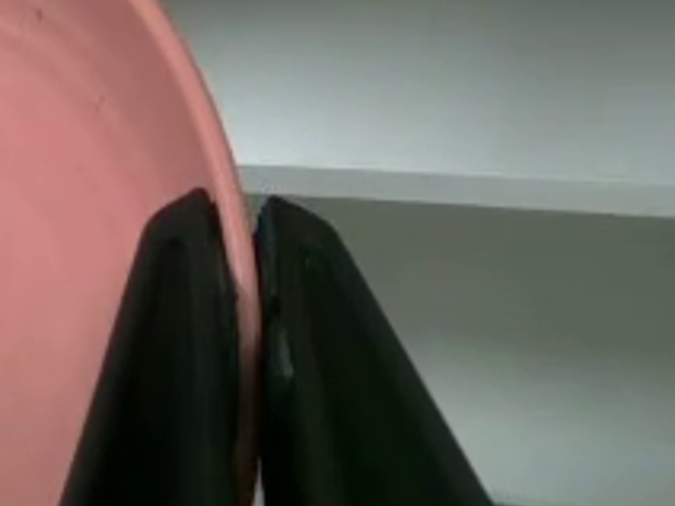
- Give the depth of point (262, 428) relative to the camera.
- Around 9.7cm.
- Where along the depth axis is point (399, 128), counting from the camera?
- Around 32.6cm.
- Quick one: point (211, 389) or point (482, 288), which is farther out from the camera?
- Point (482, 288).
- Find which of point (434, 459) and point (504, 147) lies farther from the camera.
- Point (504, 147).
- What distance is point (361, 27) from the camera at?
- Around 34.8cm.
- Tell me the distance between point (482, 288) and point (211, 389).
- Around 52.1cm.
